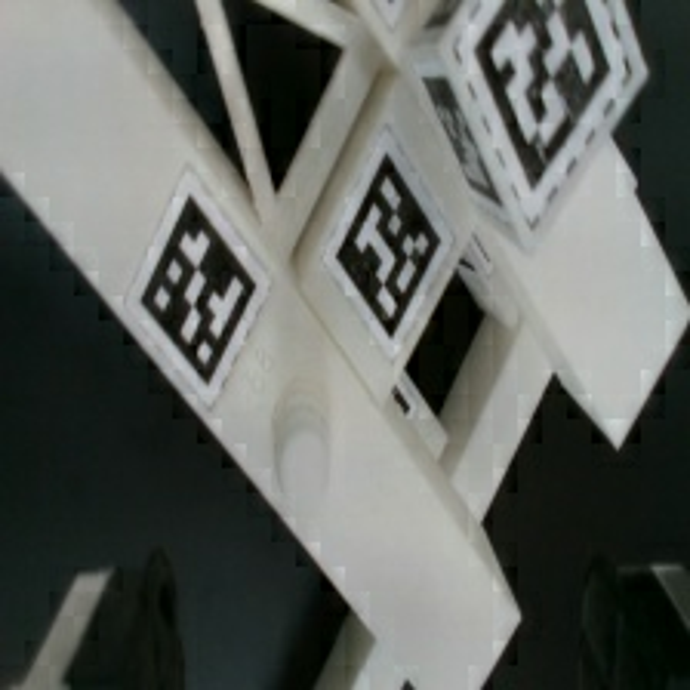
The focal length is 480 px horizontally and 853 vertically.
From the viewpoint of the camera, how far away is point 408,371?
241 mm

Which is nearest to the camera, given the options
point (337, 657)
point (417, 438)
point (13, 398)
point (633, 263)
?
point (633, 263)

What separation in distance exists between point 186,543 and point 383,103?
0.175 meters

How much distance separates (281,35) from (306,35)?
0.010 metres

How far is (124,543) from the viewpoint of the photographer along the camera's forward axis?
23.7 cm

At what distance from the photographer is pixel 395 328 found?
0.130 m

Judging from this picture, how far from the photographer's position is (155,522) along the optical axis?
0.778 feet

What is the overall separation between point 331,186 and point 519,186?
5.0cm

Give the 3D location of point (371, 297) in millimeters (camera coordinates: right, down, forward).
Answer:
(6, -6, 128)

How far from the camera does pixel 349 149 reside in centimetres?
12.6

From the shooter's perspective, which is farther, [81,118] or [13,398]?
[13,398]

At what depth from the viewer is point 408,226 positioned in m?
0.126

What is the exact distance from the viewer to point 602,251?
0.134m

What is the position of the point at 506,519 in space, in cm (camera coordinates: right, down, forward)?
(8.5, 5.5, 26.4)

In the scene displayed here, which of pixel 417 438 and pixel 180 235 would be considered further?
pixel 417 438

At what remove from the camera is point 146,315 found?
0.396ft

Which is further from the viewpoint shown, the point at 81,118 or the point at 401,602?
the point at 401,602

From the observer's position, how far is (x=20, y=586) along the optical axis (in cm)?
23.3

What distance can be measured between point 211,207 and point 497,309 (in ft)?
0.481

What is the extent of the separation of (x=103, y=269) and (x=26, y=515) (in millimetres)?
154

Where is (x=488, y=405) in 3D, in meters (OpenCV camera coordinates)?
(0.062, 0.016, 0.216)

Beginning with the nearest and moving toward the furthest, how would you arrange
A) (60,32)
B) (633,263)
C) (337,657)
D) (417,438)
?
(60,32) → (633,263) → (417,438) → (337,657)
